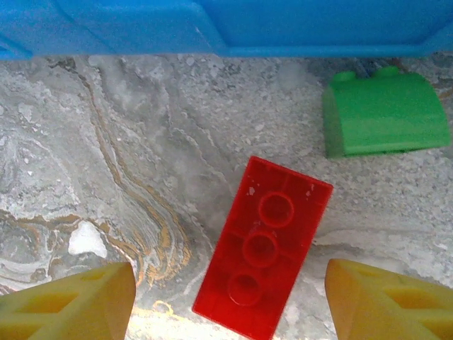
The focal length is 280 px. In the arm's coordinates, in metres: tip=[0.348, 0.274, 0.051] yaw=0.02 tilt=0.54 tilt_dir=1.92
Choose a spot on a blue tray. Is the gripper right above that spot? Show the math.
Blue tray: at (37, 27)
Spot straight below the gripper: (235, 266)
Offset right in the image ≈ -0.058 m
Offset up in the image ≈ 0.083 m
Image right, in the arm's axes = (cos(yaw), sin(yaw)) = (cos(0.02), sin(0.02)) = (1.000, 0.020)
Image up, in the arm's axes = (-sin(yaw), cos(yaw)) = (-0.020, 1.000)
Move = offset right · image right + offset up · image up = -0.058 · (1.000, 0.020) + 0.083 · (-0.020, 1.000) = (-0.060, 0.082) m
Target = tip + move = (0.348, 0.274) + (-0.060, 0.082) = (0.288, 0.356) m
Distance to move = √((-0.060)² + 0.082²) = 0.102 m
Lined up (within 0.02 m)? 0.102 ≥ 0.02, so no
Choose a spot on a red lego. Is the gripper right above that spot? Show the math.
Red lego: at (279, 205)
Spot straight below the gripper: (235, 266)
Offset right in the image ≈ 0.016 m
Offset up in the image ≈ 0.023 m
Image right, in the arm's axes = (cos(yaw), sin(yaw)) = (cos(0.02), sin(0.02)) = (1.000, 0.020)
Image up, in the arm's axes = (-sin(yaw), cos(yaw)) = (-0.020, 1.000)
Move = offset right · image right + offset up · image up = 0.016 · (1.000, 0.020) + 0.023 · (-0.020, 1.000) = (0.016, 0.023) m
Target = tip + move = (0.348, 0.274) + (0.016, 0.023) = (0.364, 0.297) m
Distance to move = √(0.016² + 0.023²) = 0.028 m
Lined up (within 0.02 m)? 0.028 ≥ 0.02, so no
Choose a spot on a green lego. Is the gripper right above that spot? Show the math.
Green lego: at (389, 112)
Spot straight below the gripper: (235, 266)
Offset right in the image ≈ 0.053 m
Offset up in the image ≈ 0.053 m
Image right, in the arm's axes = (cos(yaw), sin(yaw)) = (cos(0.02), sin(0.02)) = (1.000, 0.020)
Image up, in the arm's axes = (-sin(yaw), cos(yaw)) = (-0.020, 1.000)
Move = offset right · image right + offset up · image up = 0.053 · (1.000, 0.020) + 0.053 · (-0.020, 1.000) = (0.052, 0.054) m
Target = tip + move = (0.348, 0.274) + (0.052, 0.054) = (0.400, 0.328) m
Distance to move = √(0.052² + 0.054²) = 0.075 m
Lined up (within 0.02 m)? 0.075 ≥ 0.02, so no
